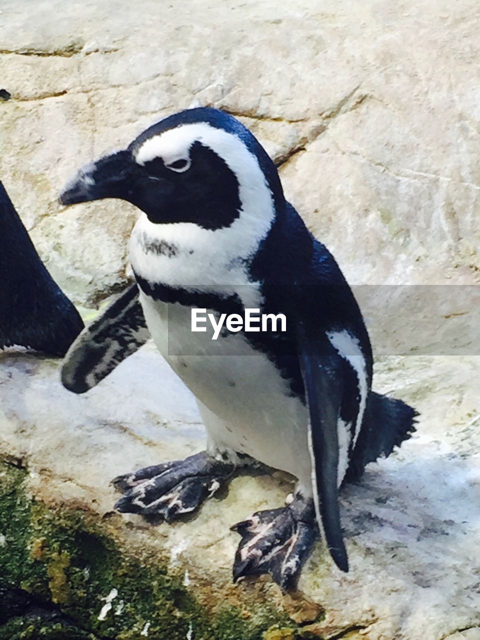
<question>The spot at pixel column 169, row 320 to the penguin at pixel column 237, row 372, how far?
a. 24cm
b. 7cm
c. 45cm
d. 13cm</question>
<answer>b. 7cm</answer>
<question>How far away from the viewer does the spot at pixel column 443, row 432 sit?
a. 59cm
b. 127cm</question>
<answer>b. 127cm</answer>
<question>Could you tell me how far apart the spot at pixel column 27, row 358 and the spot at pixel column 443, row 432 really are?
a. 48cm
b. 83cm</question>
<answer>a. 48cm</answer>
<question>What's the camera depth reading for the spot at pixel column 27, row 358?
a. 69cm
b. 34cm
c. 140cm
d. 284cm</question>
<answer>c. 140cm</answer>
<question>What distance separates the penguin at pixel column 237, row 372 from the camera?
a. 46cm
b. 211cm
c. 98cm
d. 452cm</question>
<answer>c. 98cm</answer>
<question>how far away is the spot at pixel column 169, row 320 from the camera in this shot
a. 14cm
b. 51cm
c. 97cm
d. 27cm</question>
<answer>c. 97cm</answer>
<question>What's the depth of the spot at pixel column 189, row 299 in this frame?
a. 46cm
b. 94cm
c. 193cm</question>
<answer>b. 94cm</answer>
